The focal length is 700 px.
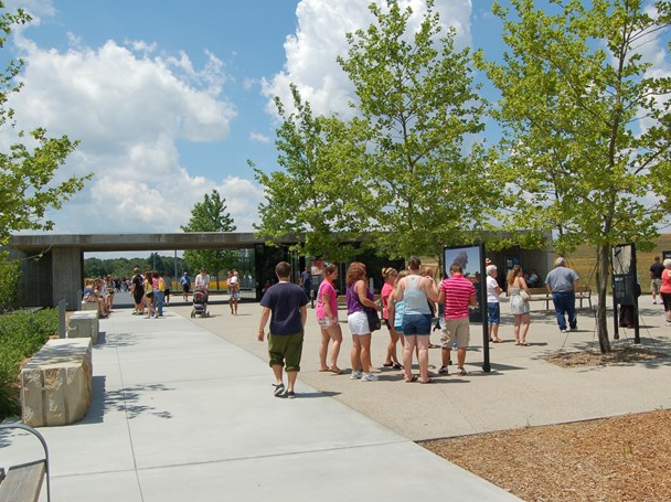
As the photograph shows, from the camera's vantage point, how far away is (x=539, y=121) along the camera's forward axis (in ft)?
38.8

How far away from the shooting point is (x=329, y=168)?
22383 millimetres

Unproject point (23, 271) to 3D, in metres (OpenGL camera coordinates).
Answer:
(-15.22, -1.02, -34.06)

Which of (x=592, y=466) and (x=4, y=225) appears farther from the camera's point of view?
(x=4, y=225)

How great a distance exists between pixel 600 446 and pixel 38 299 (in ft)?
112

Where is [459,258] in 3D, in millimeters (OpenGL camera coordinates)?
(2010, -125, -11278)

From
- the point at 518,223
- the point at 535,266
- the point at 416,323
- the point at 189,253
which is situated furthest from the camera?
the point at 189,253

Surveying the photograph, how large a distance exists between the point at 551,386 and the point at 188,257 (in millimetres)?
53527

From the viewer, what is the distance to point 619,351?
37.4 feet

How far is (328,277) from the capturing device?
1003 centimetres

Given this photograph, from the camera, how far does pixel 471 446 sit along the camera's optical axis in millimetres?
6246

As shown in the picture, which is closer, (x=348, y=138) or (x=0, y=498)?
(x=0, y=498)

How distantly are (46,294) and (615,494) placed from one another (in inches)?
1380

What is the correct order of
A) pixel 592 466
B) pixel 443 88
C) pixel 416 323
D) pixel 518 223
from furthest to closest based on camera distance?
pixel 443 88 → pixel 518 223 → pixel 416 323 → pixel 592 466

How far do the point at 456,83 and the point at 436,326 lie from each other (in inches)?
266

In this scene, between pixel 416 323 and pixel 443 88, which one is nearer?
pixel 416 323

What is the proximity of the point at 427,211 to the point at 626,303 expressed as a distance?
21.3ft

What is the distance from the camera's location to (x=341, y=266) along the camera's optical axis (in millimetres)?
35283

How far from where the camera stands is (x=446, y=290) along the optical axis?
398 inches

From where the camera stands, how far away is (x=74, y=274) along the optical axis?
3340 cm

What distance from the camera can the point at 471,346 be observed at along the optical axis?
1341 centimetres

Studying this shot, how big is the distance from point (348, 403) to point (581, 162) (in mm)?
5418

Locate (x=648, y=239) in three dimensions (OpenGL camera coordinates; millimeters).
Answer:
(5240, 185, -11663)
